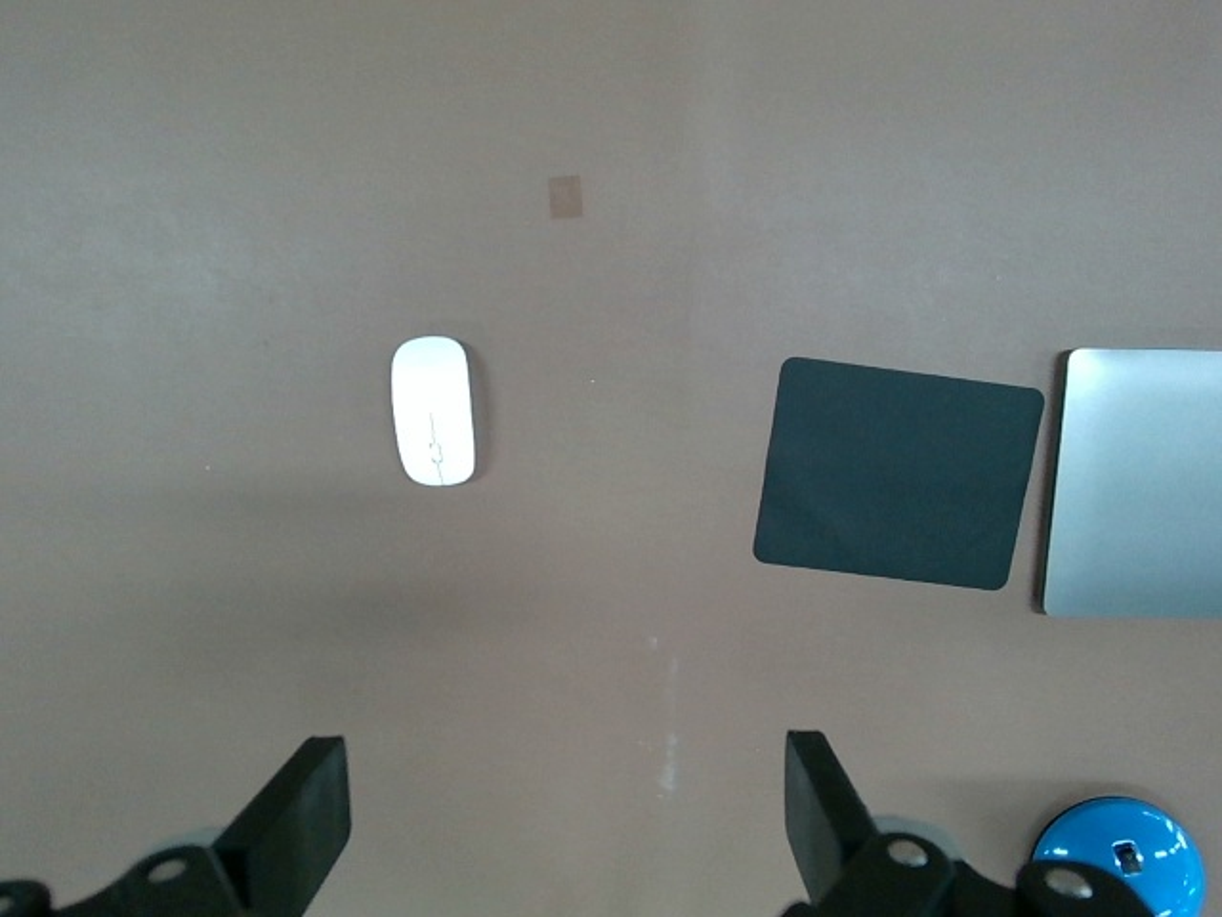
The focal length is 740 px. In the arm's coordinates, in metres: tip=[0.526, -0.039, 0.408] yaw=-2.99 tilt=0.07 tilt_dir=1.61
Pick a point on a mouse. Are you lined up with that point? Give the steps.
Mouse: at (430, 373)
Where the gripper would land: (608, 461)
Offset right in the picture: about -0.132 m
Offset up in the picture: about 0.071 m
Picture right, in the arm's axes = (cos(yaw), sin(yaw)) = (cos(-2.99), sin(-2.99)) = (-0.989, -0.151)
Picture up, in the arm's axes = (-sin(yaw), cos(yaw)) = (0.151, -0.989)
Move = offset right * picture right + offset up * picture up = -0.132 * (-0.989, -0.151) + 0.071 * (0.151, -0.989) = (0.141, -0.050) m
Goal = tip + move = (0.526, -0.039) + (0.141, -0.050) = (0.667, -0.089) m
Distance to move = sqrt(0.141^2 + (-0.050)^2) = 0.150 m
Lined up (within 0.02 m)? 0.150 >= 0.02, so no
